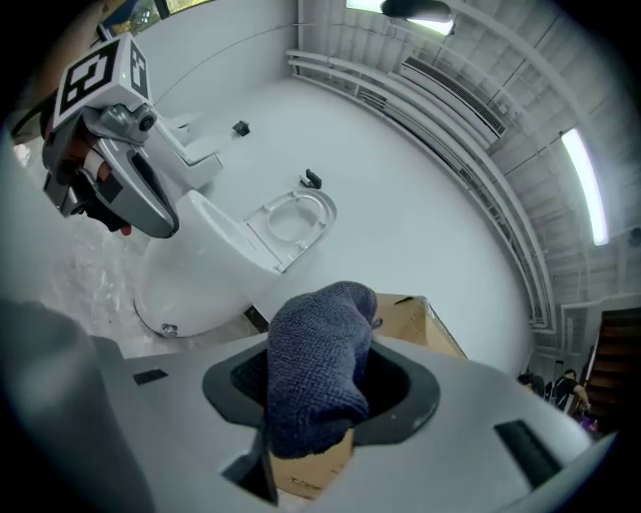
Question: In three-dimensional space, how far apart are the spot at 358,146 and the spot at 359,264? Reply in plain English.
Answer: Somewhere around 1.18m.

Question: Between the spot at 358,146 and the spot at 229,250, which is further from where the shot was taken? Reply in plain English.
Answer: The farther one is the spot at 358,146.

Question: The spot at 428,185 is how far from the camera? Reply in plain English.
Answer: The spot at 428,185 sits about 1.28m away.

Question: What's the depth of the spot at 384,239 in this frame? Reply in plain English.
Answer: Roughly 1.13m from the viewpoint.

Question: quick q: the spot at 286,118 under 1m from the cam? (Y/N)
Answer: N

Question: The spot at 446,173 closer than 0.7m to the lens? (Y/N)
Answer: N

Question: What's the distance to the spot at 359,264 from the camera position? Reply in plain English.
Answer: Looks like 1.08m.

